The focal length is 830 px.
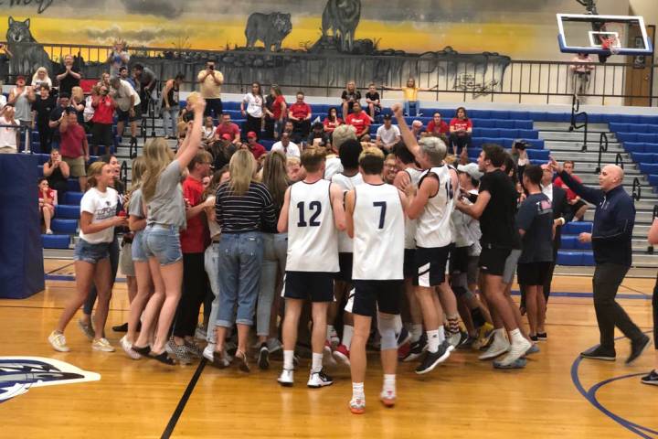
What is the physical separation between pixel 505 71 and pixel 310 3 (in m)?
6.23

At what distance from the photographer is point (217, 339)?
22.6 feet

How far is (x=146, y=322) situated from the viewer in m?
6.82

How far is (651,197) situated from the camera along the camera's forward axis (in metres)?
18.1

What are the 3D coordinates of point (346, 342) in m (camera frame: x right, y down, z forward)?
(0.15, 1.03, 6.90)

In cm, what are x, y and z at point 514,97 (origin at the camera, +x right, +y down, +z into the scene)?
(545, -357, 2420)

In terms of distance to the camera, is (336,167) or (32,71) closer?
(336,167)

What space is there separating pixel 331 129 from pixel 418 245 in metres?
10.8

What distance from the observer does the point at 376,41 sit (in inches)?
987

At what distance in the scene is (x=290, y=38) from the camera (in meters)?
24.9

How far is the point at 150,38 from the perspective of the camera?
2481 centimetres

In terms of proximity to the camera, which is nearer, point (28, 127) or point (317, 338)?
point (317, 338)

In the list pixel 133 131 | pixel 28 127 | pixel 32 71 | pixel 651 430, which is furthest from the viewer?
pixel 32 71

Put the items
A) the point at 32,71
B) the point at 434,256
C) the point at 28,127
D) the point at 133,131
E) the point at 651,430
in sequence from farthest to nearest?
the point at 32,71 → the point at 133,131 → the point at 28,127 → the point at 434,256 → the point at 651,430

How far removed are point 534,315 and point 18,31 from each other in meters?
20.9

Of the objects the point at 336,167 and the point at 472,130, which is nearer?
the point at 336,167

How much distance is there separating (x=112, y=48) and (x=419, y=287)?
17030 millimetres

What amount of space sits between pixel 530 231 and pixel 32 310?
17.8 feet

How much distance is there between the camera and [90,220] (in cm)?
712

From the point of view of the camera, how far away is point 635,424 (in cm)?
570

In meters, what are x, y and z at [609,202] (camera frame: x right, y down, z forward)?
(2.51, -0.15, 7.40)

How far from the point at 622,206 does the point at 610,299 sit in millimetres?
862

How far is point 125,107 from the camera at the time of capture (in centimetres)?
1823
